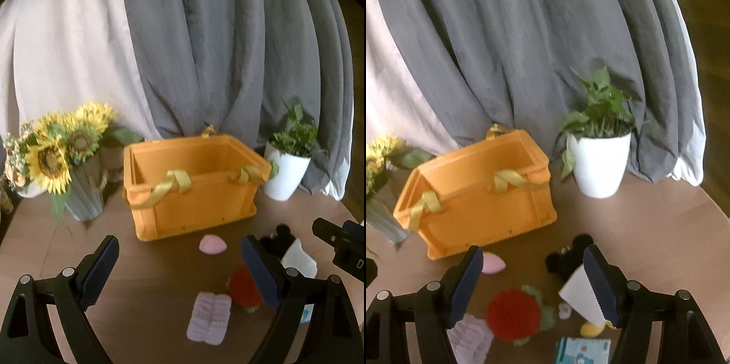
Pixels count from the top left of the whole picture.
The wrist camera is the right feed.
need distance the round brown table seen at (667, 231) to the empty orange plastic crate seen at (481, 207)
(Unit: cm) Roughly is fine.
36 centimeters.
Is it the case that the round brown table seen at (667, 231) is closer to the camera than the red knitted flower seen at (513, 316)?
No.
What's the distance to the empty orange plastic crate seen at (481, 207) from the camera position? (Unit: cm) Roughly is fine.
30 centimeters.
What's the distance to the point at (378, 136) from the camera position? (Unit: cm) Roughly is fine.
34 centimeters.
Distance of the point at (689, 251) from the lens? (Unit: cm) Roughly is fine.
27 centimeters.
What distance separates the point at (446, 286) from the camera? (Unit: cm) Roughly is fine.
7 centimeters.
Please compare the point at (694, 179) and the point at (462, 66) and say which is nearer to the camera.
The point at (462, 66).
Kindly provide the distance between the point at (672, 124) and the red knitted flower seen at (513, 316). (Unit: cm) Roughly is fine.
45 centimeters.
